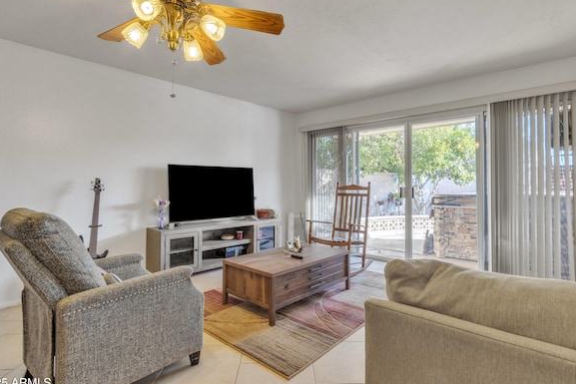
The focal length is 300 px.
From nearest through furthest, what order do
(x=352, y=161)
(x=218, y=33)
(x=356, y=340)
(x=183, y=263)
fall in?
(x=218, y=33), (x=356, y=340), (x=183, y=263), (x=352, y=161)

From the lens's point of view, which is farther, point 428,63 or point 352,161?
point 352,161

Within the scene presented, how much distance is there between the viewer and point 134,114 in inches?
136

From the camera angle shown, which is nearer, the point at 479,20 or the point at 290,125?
the point at 479,20

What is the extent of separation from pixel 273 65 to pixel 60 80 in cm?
206

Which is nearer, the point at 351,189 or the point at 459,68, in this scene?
the point at 459,68

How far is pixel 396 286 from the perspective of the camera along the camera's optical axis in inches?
36.4

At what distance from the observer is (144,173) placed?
3559 mm

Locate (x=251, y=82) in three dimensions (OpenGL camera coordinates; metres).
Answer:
(-0.44, 1.33, -3.64)

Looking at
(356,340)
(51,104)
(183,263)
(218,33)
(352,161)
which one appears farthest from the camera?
(352,161)

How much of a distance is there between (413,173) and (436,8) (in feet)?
7.42

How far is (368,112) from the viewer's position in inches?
169

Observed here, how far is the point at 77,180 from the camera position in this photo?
3085 millimetres

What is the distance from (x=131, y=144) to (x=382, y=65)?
113 inches

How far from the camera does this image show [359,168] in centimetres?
459

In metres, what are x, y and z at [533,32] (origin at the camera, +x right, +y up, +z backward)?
(1.99, 1.29, -2.33)

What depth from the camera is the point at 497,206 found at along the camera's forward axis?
322 cm

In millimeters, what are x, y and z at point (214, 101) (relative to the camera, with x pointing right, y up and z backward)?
(-1009, 1252, -4152)

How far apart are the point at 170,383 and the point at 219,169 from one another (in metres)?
2.73

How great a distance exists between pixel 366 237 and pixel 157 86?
3.26m

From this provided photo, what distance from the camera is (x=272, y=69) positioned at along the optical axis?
3.21 meters

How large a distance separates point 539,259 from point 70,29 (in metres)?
4.75

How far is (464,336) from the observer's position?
0.73m
